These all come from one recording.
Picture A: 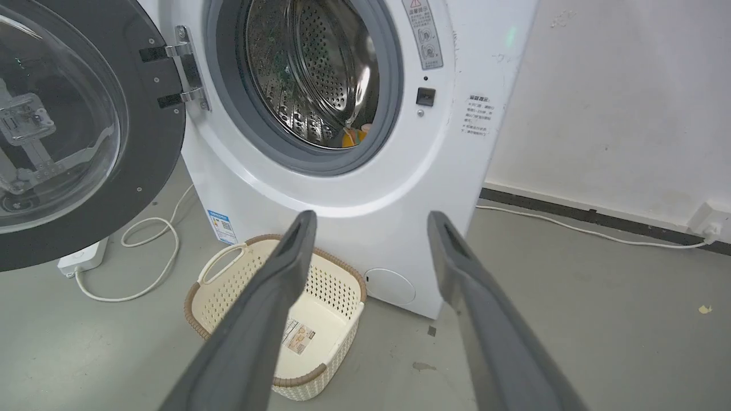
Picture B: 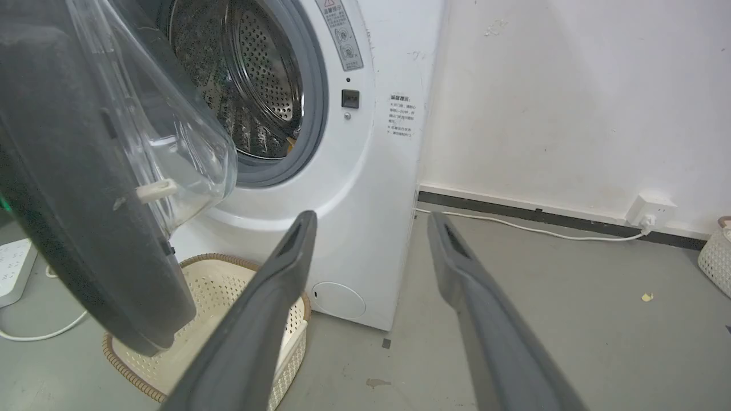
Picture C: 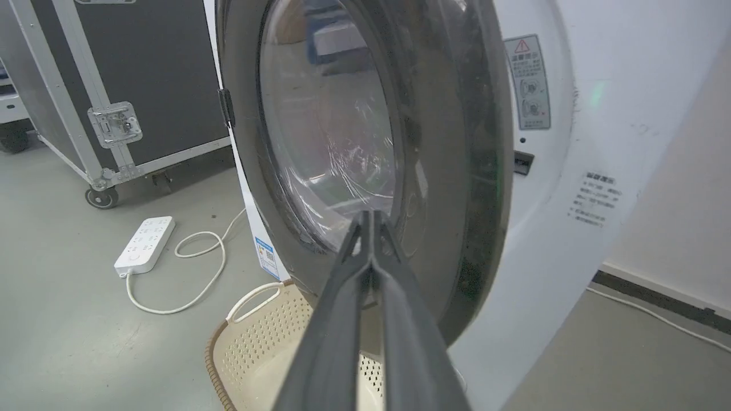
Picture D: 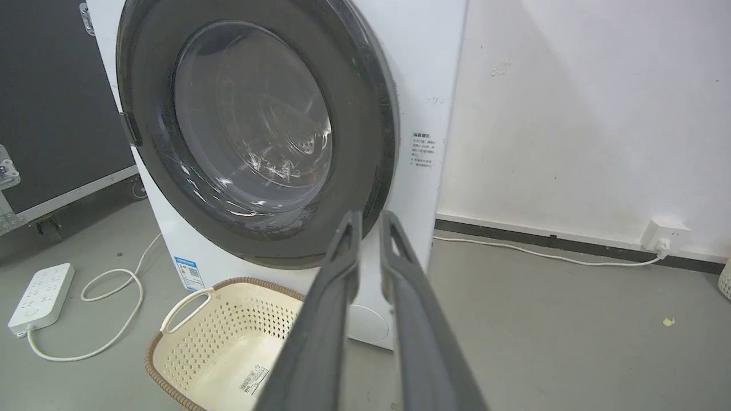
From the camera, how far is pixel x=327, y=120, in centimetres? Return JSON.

{"estimate_cm": 43.1}

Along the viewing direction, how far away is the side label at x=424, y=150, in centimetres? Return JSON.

{"estimate_cm": 37.3}

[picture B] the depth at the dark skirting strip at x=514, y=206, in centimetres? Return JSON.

{"estimate_cm": 91.1}

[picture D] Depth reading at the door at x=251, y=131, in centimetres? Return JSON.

{"estimate_cm": 49.7}

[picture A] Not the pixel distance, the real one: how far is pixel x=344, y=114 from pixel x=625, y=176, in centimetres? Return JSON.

{"estimate_cm": 83.1}

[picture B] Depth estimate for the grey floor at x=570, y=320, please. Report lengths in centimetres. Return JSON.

{"estimate_cm": 63.8}

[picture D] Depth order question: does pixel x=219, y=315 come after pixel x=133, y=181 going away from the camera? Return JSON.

{"estimate": false}

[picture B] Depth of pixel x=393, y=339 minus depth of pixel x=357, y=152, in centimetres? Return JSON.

{"estimate_cm": 21.3}

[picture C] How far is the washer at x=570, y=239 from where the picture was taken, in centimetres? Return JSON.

{"estimate_cm": 25.6}

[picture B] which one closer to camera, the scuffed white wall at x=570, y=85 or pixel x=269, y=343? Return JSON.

{"estimate": "pixel x=269, y=343"}

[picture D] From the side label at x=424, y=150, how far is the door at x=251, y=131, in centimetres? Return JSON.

{"estimate_cm": 31.3}

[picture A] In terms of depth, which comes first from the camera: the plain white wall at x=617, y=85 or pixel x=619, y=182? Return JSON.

{"estimate": "plain white wall at x=617, y=85"}

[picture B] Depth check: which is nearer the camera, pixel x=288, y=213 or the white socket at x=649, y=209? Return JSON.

{"estimate": "pixel x=288, y=213"}

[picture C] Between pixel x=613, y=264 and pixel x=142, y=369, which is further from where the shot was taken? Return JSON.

{"estimate": "pixel x=613, y=264"}

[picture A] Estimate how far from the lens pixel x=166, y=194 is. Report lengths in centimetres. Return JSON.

{"estimate_cm": 100.0}

